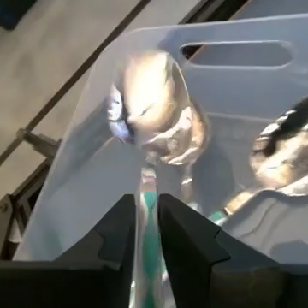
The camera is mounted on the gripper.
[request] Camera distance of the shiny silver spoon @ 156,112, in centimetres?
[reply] The camera is 11.7 centimetres from the shiny silver spoon @ 156,112.
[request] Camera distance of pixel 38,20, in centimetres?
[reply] The camera is 196.7 centimetres from pixel 38,20.
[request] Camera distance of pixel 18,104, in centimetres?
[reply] The camera is 171.2 centimetres from pixel 18,104.
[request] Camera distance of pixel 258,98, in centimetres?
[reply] The camera is 19.7 centimetres from pixel 258,98.
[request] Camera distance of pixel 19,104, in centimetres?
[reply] The camera is 170.7 centimetres from pixel 19,104.
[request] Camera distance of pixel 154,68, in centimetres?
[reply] The camera is 11.9 centimetres from pixel 154,68.
